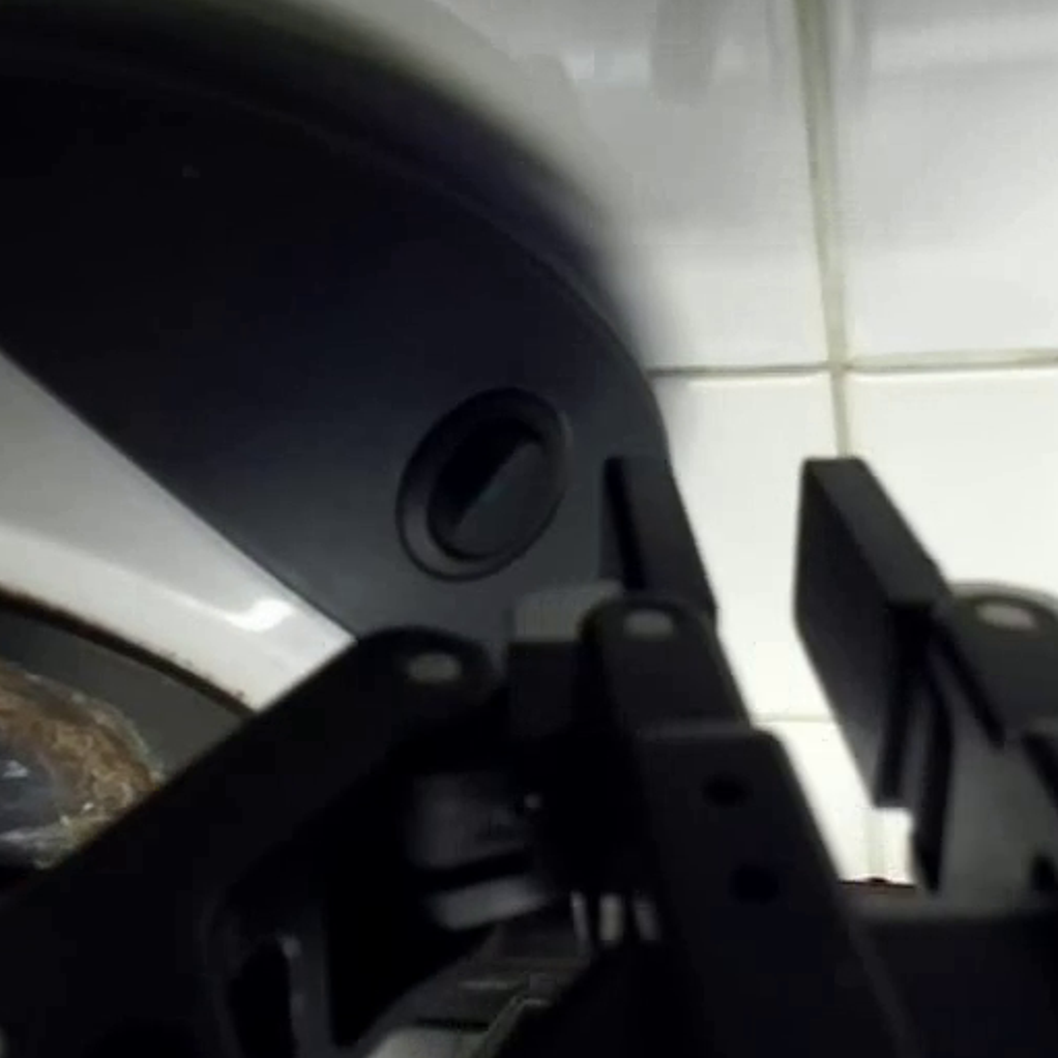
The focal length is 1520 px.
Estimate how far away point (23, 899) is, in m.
0.095
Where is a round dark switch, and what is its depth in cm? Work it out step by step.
Position in the image: (489, 466)
Opposite edges: (484, 396), (484, 572)
Span in the image = 572 - 396 = 176 px
True span ~ 1.9 cm
Distance from the camera = focal length * true span / span in the image = 1520 * 1.9 / 176 = 16.4 cm
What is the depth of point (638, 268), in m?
0.193
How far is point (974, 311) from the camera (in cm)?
19.0
